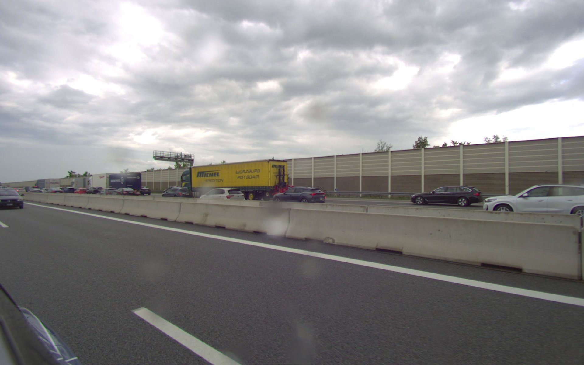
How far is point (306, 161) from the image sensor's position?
46993 mm

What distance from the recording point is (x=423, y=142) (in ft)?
163

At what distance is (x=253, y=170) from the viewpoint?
1183 inches

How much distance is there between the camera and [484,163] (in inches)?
1239

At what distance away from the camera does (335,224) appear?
7528 millimetres

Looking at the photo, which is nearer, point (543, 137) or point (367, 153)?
point (543, 137)

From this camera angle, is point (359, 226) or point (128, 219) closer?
point (359, 226)

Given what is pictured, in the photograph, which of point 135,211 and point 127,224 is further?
point 135,211

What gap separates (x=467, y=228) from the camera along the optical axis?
569cm

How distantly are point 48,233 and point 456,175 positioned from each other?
34962 millimetres

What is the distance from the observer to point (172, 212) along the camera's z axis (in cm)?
1298

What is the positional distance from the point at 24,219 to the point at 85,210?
4.52 m

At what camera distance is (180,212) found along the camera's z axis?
490 inches

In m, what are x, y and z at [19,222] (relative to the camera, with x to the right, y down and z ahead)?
(-11.50, 1.72, 13.01)

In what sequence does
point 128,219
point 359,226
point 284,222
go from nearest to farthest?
point 359,226
point 284,222
point 128,219

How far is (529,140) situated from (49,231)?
36886 millimetres

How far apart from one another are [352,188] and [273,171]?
54.6ft

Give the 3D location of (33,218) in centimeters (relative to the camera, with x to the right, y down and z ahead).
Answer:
(-1238, 175, 1477)

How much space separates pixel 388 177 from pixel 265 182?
17.4 metres

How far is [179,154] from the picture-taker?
201 feet

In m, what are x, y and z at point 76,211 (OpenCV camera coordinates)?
(-12.58, 1.77, 18.11)

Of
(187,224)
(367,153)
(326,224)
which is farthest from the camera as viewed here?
(367,153)

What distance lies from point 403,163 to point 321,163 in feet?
39.4
